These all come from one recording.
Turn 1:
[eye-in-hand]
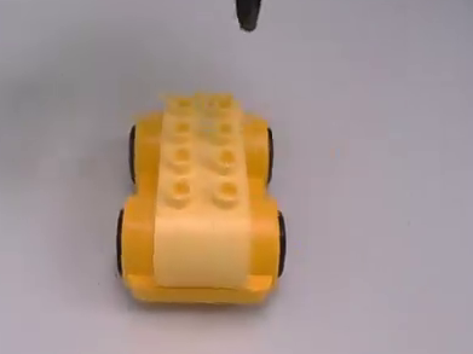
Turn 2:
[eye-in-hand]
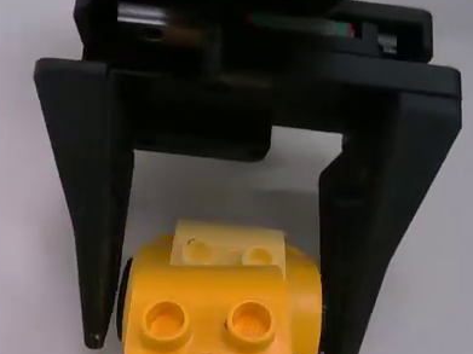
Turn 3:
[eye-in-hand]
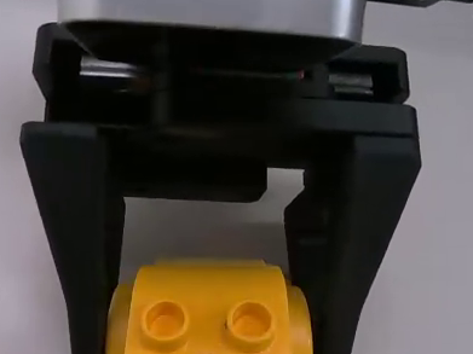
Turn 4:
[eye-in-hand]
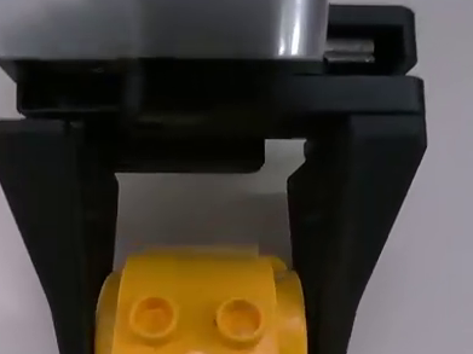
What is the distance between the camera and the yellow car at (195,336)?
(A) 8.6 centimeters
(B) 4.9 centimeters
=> A
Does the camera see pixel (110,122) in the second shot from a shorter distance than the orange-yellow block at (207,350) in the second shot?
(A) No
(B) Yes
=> A
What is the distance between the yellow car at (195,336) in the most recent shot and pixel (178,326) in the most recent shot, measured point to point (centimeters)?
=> 0.4 centimeters
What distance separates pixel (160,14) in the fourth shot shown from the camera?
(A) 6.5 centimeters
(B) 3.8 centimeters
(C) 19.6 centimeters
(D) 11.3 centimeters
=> A
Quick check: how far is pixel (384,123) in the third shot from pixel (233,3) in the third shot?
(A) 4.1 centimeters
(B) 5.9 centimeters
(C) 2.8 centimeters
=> B
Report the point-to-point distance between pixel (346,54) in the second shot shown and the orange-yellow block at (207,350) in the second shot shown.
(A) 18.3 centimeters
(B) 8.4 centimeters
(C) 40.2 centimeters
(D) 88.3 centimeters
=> B
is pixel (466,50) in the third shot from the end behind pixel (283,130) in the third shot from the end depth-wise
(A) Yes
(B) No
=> A
